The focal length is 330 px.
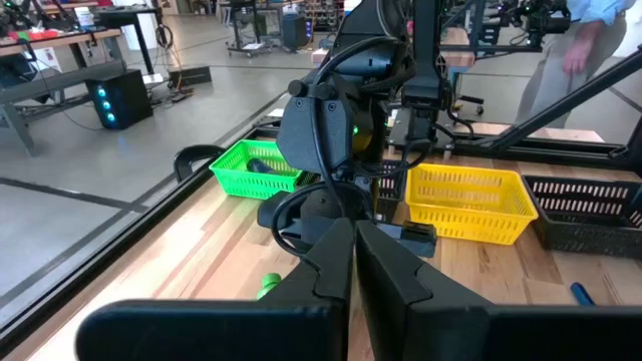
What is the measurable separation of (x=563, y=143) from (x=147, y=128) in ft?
11.604

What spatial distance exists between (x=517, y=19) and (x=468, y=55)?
334 mm

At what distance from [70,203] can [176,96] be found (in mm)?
2287

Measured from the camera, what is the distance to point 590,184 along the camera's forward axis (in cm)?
45.8

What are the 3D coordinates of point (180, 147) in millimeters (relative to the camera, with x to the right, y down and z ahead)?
(-1276, -316, 2894)

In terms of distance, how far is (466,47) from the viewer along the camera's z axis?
1.655 meters

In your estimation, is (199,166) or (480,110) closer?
(199,166)

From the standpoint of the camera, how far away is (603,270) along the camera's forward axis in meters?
0.384

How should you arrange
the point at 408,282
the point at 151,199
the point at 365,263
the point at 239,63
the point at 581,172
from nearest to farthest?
the point at 408,282 → the point at 365,263 → the point at 581,172 → the point at 151,199 → the point at 239,63

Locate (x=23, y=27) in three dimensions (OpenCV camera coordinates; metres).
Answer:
(-2.698, -1.403, 2.911)

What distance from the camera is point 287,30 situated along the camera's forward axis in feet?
18.013

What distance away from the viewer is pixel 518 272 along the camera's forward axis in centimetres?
38.9

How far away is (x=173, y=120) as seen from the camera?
137.23 inches

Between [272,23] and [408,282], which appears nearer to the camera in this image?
[408,282]

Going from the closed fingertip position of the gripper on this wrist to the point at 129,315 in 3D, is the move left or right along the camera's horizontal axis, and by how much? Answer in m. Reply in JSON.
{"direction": "left", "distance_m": 0.031}

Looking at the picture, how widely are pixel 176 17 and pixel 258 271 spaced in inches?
265.79

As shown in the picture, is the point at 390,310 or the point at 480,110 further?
the point at 480,110

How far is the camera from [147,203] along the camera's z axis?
83.83 inches

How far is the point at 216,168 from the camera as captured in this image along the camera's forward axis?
520mm

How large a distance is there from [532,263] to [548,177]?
5.66 inches

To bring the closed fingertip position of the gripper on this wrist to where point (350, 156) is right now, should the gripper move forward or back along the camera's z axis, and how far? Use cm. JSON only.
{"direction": "forward", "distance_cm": 13.3}

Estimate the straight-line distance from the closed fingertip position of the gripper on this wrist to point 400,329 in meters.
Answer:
0.048

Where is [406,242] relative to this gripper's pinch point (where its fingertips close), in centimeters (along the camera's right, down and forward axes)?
(6.7, 3.6, 19.2)

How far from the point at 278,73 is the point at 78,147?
9.373ft

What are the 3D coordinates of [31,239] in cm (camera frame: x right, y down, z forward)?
(-167.0, 32.0, 184.4)

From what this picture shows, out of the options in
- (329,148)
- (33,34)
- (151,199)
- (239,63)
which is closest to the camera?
(329,148)

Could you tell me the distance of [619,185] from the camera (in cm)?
44.9
